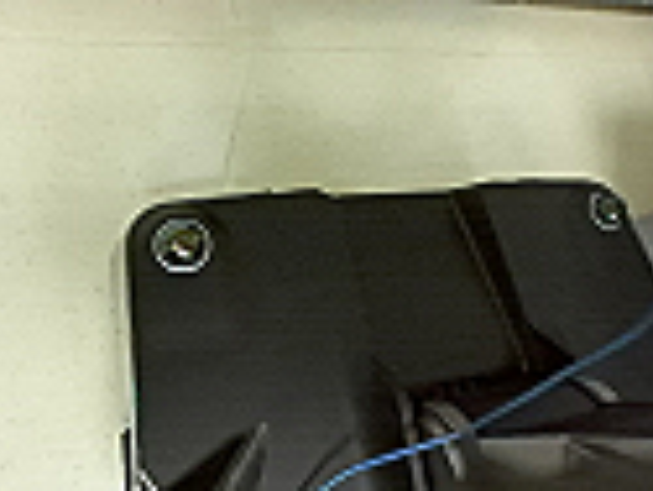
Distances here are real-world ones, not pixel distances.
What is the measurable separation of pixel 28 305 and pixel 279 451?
0.46 metres

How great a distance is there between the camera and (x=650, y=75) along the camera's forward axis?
3.998 feet

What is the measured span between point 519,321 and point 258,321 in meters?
0.30

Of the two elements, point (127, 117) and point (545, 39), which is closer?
point (127, 117)

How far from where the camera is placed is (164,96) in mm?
807

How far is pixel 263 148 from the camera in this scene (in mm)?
838

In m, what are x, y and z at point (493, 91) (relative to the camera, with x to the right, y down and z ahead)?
(0.367, -0.339, 1.040)

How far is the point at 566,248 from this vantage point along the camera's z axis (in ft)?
1.93

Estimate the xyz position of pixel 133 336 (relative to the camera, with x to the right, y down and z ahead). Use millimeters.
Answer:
(-174, 82, 427)

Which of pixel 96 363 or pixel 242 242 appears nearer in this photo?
pixel 242 242

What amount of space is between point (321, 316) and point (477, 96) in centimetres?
75.6

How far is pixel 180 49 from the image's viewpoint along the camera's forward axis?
2.758 ft

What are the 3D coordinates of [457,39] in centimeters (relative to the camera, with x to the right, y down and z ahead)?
(28.9, -45.7, 104.8)

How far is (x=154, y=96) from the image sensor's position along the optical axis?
80.2 centimetres

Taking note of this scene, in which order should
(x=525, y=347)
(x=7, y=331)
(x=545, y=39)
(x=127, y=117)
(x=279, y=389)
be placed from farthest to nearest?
(x=545, y=39)
(x=127, y=117)
(x=7, y=331)
(x=525, y=347)
(x=279, y=389)

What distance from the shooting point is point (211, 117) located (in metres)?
0.82

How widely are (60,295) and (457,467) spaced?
586 mm

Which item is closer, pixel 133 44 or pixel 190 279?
pixel 190 279

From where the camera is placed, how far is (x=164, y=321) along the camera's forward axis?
0.44 m

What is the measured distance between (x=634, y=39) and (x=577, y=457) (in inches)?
53.51

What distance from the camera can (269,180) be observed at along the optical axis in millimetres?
824

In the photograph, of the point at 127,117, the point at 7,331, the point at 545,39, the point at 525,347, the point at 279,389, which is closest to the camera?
the point at 279,389

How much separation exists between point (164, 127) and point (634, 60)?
3.864 feet
